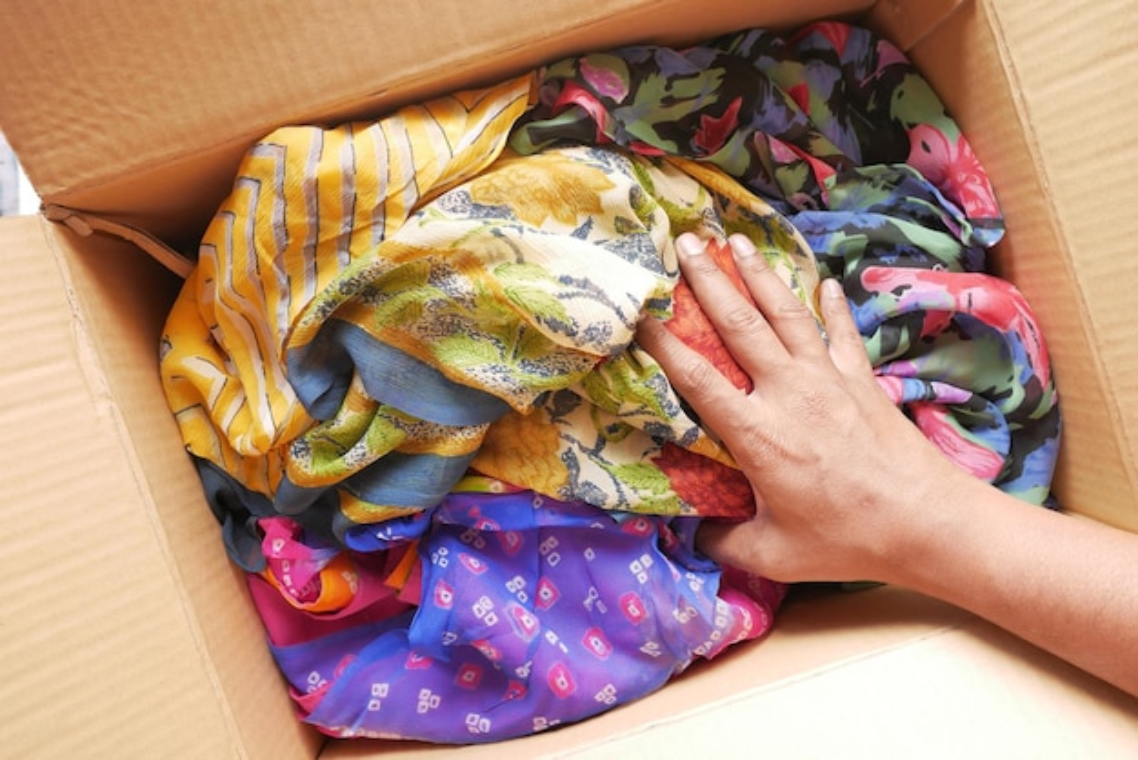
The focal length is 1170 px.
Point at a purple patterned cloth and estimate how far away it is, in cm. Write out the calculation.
Location: (515, 622)
Edge pixels: (279, 662), (780, 586)
Span in pixels = √((780 - 279)² + (662 - 586)²) = 507 px
Actual span ≈ 23.4 cm
Distance from the camera = focal length × actual span / span in pixels = 1170 × 23.4 / 507 = 54.0 cm
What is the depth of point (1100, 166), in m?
0.492
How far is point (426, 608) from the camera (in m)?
0.518
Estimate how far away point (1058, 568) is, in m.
0.473
